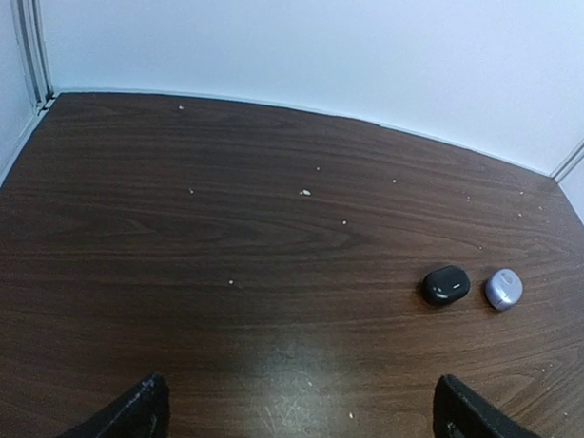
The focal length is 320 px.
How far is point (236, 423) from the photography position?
201mm

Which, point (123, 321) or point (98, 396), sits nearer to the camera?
point (98, 396)

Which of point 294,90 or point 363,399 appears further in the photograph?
point 294,90

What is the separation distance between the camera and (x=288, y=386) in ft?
0.749

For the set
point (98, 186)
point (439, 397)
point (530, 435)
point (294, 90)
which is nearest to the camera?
point (530, 435)

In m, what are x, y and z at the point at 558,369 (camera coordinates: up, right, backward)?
(-0.199, 0.361, -0.293)

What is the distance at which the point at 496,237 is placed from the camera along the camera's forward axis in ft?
1.366

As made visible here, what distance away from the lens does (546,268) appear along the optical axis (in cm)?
41.2

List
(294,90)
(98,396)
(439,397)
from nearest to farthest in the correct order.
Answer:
(439,397) → (98,396) → (294,90)

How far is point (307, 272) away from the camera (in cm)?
30.0

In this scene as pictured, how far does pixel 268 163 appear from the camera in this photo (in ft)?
1.243

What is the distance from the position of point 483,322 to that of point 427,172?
0.245 meters

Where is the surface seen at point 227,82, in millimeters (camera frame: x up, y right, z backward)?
(211, -99, -455)

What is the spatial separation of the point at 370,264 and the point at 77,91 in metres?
0.492

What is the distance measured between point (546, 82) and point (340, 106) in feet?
1.469

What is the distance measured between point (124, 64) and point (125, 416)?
489 millimetres

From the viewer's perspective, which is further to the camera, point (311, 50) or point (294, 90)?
point (294, 90)

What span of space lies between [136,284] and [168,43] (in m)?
0.343

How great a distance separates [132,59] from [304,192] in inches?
12.97

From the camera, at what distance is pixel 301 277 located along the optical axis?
29.4 centimetres

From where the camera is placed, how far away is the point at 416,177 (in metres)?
0.446

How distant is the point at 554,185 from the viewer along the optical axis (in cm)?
64.0

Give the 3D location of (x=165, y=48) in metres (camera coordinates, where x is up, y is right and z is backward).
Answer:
(0.248, -0.183, -0.396)
